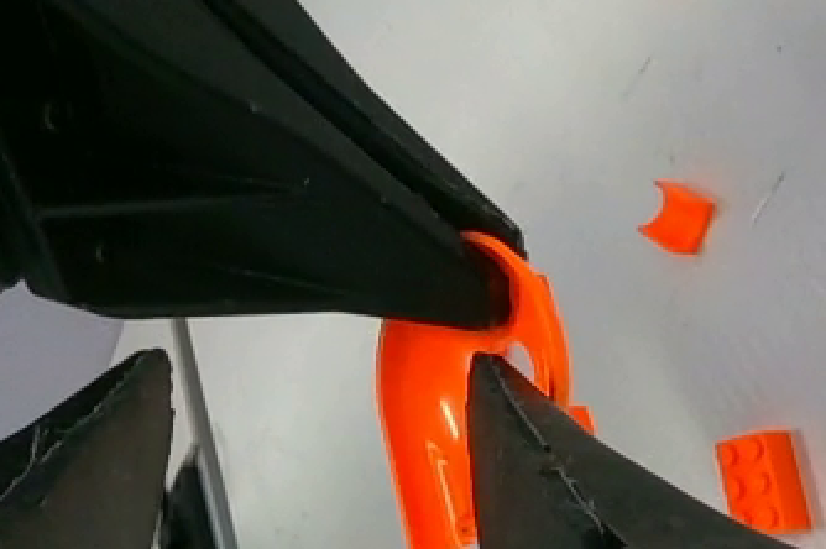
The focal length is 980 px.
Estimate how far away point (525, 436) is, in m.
0.11
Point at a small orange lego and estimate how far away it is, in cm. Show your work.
Location: (757, 466)
Edge pixels: (724, 494), (799, 477)
Size in the image = sqrt((799 - 724)**2 + (494 - 477)**2) = 77 px
Actual size ~ 1.8 cm
Depth = focal length * actual size / size in the image = 980 * 1.8 / 77 = 22.9 cm
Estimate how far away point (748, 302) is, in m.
0.25
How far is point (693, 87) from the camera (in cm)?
27.6
